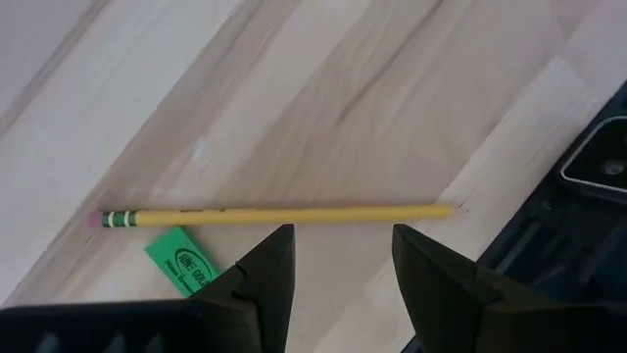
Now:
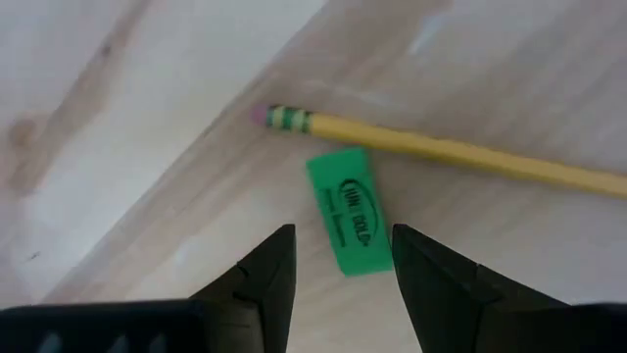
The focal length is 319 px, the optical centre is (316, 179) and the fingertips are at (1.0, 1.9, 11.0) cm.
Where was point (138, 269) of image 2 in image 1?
out of view
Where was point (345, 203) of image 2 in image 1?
[183, 266]
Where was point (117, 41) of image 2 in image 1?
out of view
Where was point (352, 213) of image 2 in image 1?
[190, 270]
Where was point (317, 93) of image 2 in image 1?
[137, 196]
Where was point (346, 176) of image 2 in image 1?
[176, 248]
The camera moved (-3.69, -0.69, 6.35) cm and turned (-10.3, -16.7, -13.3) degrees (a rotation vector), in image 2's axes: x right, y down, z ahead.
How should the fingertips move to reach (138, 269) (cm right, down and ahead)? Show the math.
In image 1: out of view, so can't triangulate
Estimated depth ≈ 14.9 cm
Right of the camera = (x - centre x) · depth / focal length = (138 - 316) · 14.9 / 319 = -8.3 cm
Down from the camera = (y - centre y) · depth / focal length = (269 - 179) · 14.9 / 319 = 4.2 cm
Offset = (right, down, depth) - fingertips = (-8.3, 4.2, 14.9) - (1.0, 1.9, 11.0) = (-9.3, 2.3, 3.9) cm
If I closed now, would that point be between the fingertips? no
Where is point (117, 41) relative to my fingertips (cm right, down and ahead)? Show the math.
In image 1: out of view, so can't triangulate
Estimated depth ≈ 11.6 cm
Right of the camera ≈ -7.4 cm
Down from the camera ≈ -5.1 cm
Offset = (right, down, depth) - fingertips = (-7.4, -5.1, 11.6) - (1.0, 1.9, 11.0) = (-8.4, -7.0, 0.6) cm
If I closed now, would that point be between the fingertips? no
